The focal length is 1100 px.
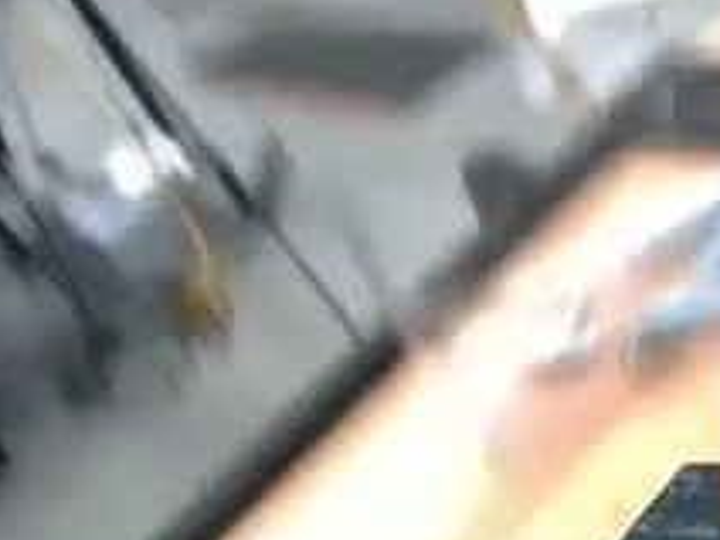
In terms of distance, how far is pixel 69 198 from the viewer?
135.90 inches

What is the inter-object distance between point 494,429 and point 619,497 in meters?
0.092

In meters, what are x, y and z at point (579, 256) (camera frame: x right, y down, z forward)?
(0.129, -0.009, 0.645)

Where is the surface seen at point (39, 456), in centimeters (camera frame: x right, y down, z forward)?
(-67.9, 41.6, 265.6)

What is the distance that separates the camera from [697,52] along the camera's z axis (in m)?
0.733

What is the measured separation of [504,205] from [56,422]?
223.3 cm

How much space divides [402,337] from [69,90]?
330.2 cm

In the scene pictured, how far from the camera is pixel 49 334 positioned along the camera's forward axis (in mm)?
3108

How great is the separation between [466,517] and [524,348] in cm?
10.8

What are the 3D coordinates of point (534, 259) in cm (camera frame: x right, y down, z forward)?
(10.6, -0.6, 66.5)

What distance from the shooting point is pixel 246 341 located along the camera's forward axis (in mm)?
2636

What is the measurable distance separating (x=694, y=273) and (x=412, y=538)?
200 millimetres

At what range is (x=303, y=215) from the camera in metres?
2.957

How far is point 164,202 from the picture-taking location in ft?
10.603

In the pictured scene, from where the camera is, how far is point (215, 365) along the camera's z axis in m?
2.615

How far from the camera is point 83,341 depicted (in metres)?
3.001

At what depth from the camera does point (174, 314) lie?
2.856m

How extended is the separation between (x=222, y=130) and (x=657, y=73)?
296.3 centimetres
